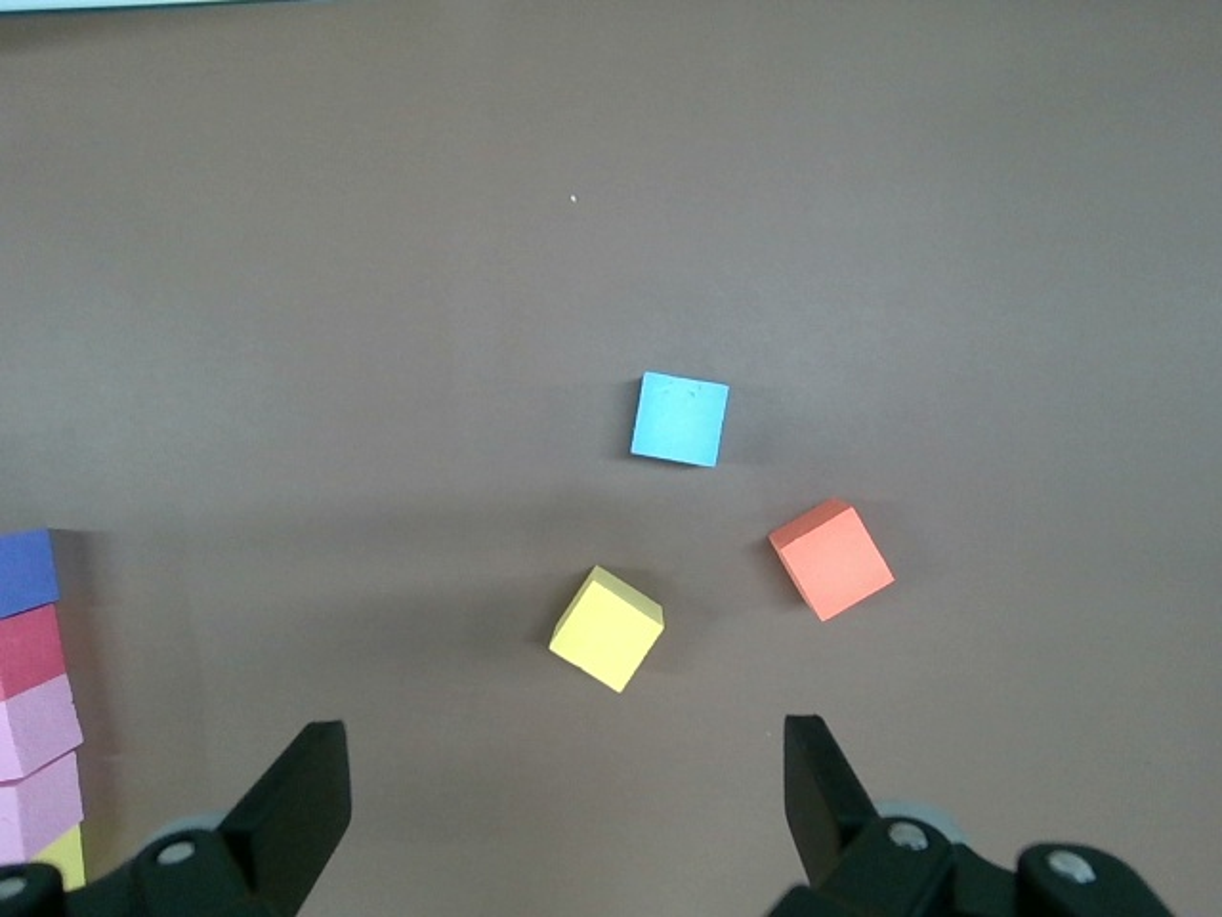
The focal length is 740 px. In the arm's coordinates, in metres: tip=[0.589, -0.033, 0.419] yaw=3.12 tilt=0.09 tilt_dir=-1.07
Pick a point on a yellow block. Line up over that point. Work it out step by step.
Yellow block: at (608, 629)
Spot straight below the gripper: (620, 514)
Gap right in the picture ≈ -0.008 m
Gap up in the picture ≈ -0.076 m
Picture right, in the arm's axes = (cos(yaw), sin(yaw)) = (cos(3.12), sin(3.12)) = (-1.000, 0.022)
Picture up, in the arm's axes = (-sin(yaw), cos(yaw)) = (-0.022, -1.000)
Move = gap right * picture right + gap up * picture up = -0.008 * (-1.000, 0.022) + (-0.076) * (-0.022, -1.000) = (0.010, 0.076) m
Goal = tip + move = (0.589, -0.033) + (0.010, 0.076) = (0.599, 0.043) m
Length of the move = sqrt(0.010^2 + 0.076^2) = 0.077 m
Lined up to begin with (within 0.02 m)? 0.077 >= 0.02, so no
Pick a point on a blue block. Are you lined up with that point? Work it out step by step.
Blue block: at (680, 411)
Spot straight below the gripper: (620, 514)
Gap right in the picture ≈ 0.045 m
Gap up in the picture ≈ 0.079 m
Picture right, in the arm's axes = (cos(yaw), sin(yaw)) = (cos(3.12), sin(3.12)) = (-1.000, 0.022)
Picture up, in the arm's axes = (-sin(yaw), cos(yaw)) = (-0.022, -1.000)
Move = gap right * picture right + gap up * picture up = 0.045 * (-1.000, 0.022) + 0.079 * (-0.022, -1.000) = (-0.047, -0.078) m
Goal = tip + move = (0.589, -0.033) + (-0.047, -0.078) = (0.542, -0.111) m
Length of the move = sqrt((-0.047)^2 + (-0.078)^2) = 0.091 m
Lined up (within 0.02 m)? 0.091 >= 0.02, so no
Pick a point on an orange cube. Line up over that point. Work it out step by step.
Orange cube: at (833, 562)
Spot straight below the gripper: (620, 514)
Gap right in the picture ≈ 0.155 m
Gap up in the picture ≈ -0.031 m
Picture right, in the arm's axes = (cos(yaw), sin(yaw)) = (cos(3.12), sin(3.12)) = (-1.000, 0.022)
Picture up, in the arm's axes = (-sin(yaw), cos(yaw)) = (-0.022, -1.000)
Move = gap right * picture right + gap up * picture up = 0.155 * (-1.000, 0.022) + (-0.031) * (-0.022, -1.000) = (-0.154, 0.034) m
Goal = tip + move = (0.589, -0.033) + (-0.154, 0.034) = (0.435, 0.001) m
Length of the move = sqrt((-0.154)^2 + 0.034^2) = 0.158 m
Lined up to begin with (within 0.02 m)? 0.158 >= 0.02, so no
